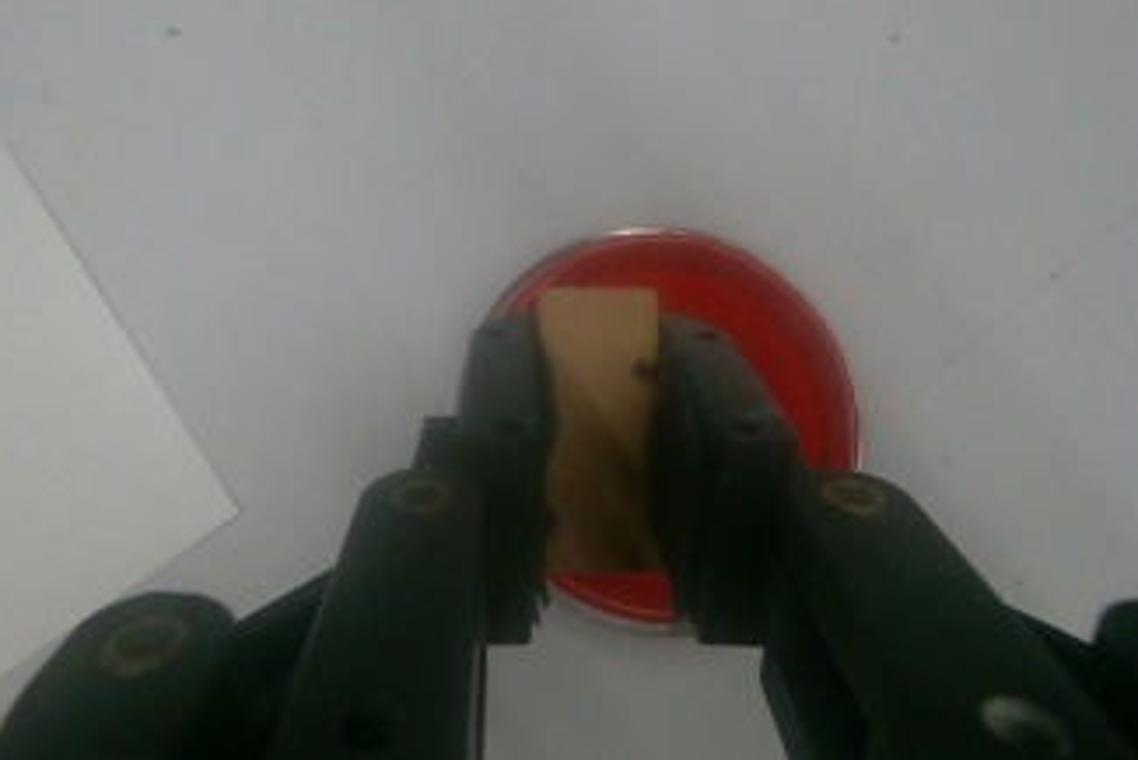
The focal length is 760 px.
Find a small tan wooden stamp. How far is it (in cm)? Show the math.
Location: (600, 401)
Opposite edges: (598, 288), (602, 571)
Size in the image = √((602 - 598)² + (571 - 288)²) = 283 px
Physical size ≈ 3.7 cm
Distance from the camera = focal length · physical size / size in the image = 760 · 3.7 / 283 = 9.9 cm
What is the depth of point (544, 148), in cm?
17.2
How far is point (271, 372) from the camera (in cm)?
15.8
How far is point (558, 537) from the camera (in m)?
0.098
